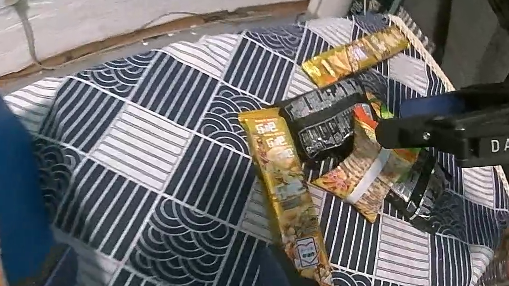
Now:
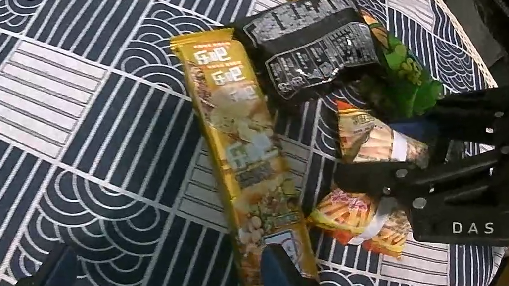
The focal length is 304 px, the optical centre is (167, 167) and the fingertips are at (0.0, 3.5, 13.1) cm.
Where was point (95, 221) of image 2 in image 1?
[188, 232]
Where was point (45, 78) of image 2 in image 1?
[148, 135]
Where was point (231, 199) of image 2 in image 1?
[277, 216]
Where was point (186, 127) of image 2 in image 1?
[245, 174]
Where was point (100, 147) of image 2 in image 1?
[190, 184]
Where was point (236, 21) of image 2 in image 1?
[277, 101]
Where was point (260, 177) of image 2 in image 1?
[295, 204]
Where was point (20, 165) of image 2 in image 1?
[135, 193]
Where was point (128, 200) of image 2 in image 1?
[209, 219]
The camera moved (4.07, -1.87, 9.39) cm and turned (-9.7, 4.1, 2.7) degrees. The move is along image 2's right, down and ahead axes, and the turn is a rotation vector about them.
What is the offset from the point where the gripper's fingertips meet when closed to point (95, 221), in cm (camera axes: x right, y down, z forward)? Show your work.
In image 1: (188, 232)
Lens distortion: small
Without the rotation = (188, 232) rotated by (9.7, -4.1, -2.7) degrees = (168, 179)
Shift in x = 168 - 95 = 73 px
Pixels from centre = 168 - 167 = 1 px
Depth = (focal length * move right - pixels from centre * move ahead) / shift = (304 * 4.07 - 1 * 9.39) / 73 = (1237.28 - 9.39) / 73 = 1227.89 / 73 = 16.8 cm
Right of the camera ≈ -4.1 cm
Down from the camera ≈ 3.1 cm
Offset = (right, down, depth) - fingertips = (-4.1, 3.1, 16.8) - (0.0, 3.5, 13.1) = (-4.1, -0.4, 3.7) cm
Between the fingers? no
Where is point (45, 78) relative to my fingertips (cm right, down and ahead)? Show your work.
In image 1: (148, 135)
Lens distortion: too large to triangulate
Depth by eye ≈ 18.5 cm
Right of the camera ≈ -8.1 cm
Down from the camera ≈ -5.9 cm
Offset = (right, down, depth) - fingertips = (-8.1, -5.9, 18.5) - (0.0, 3.5, 13.1) = (-8.1, -9.4, 5.4) cm
Between the fingers? no
